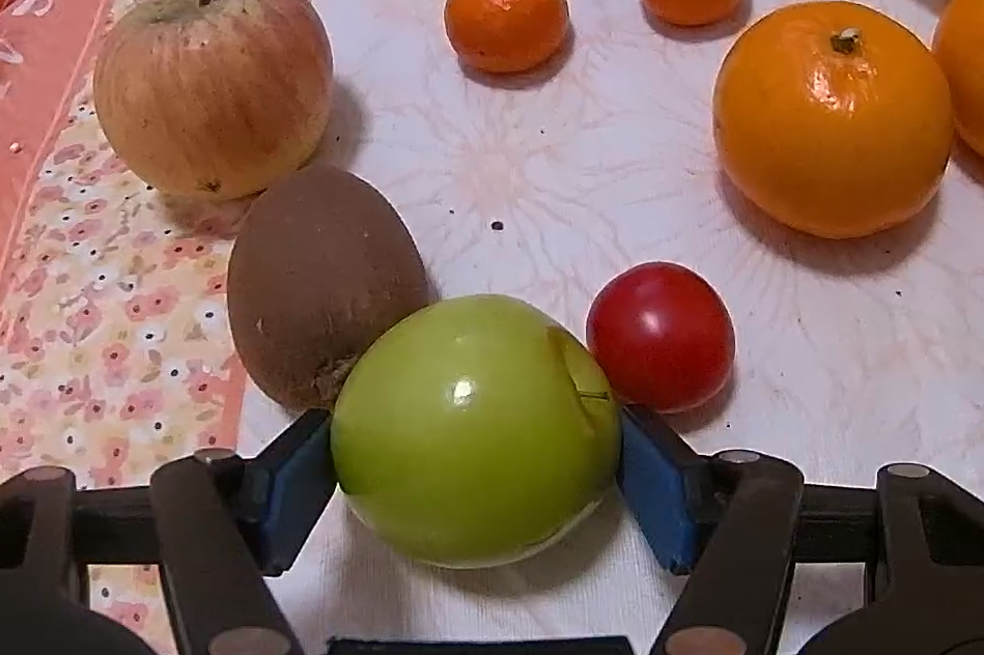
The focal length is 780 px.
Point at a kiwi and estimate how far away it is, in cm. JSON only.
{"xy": [321, 298], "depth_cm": 16.5}
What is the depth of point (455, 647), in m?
0.06
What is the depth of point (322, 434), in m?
0.14
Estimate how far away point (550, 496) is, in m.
0.12
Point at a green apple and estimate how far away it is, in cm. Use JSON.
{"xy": [472, 423], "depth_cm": 12.2}
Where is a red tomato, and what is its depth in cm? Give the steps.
Position in the image: (661, 335)
Opposite edges: (623, 271), (704, 405)
Span in the image = √((704 − 623)² + (405 − 271)²) = 157 px
True span ≈ 3.4 cm
Depth = focal length × true span ÷ span in the image = 780 × 3.4 ÷ 157 = 16.9 cm
